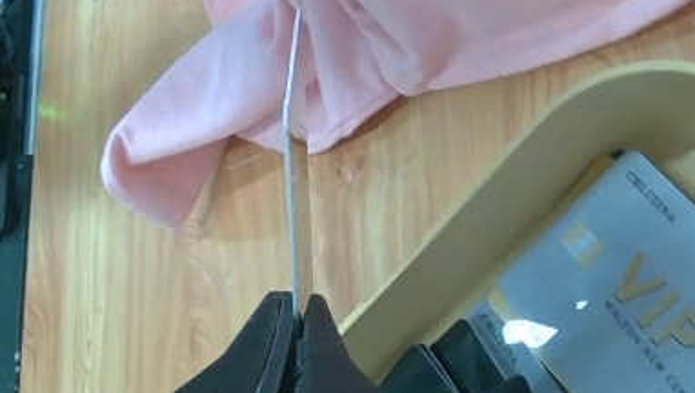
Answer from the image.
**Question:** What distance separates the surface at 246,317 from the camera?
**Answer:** Approximately 33 cm.

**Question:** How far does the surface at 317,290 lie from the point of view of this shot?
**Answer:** Approximately 30 cm.

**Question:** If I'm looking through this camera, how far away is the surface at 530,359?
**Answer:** Approximately 21 cm.

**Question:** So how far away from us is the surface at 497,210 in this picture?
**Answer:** Approximately 21 cm.

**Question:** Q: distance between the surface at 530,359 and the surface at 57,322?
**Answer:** Approximately 31 cm.

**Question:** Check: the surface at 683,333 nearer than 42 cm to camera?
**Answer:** Yes.

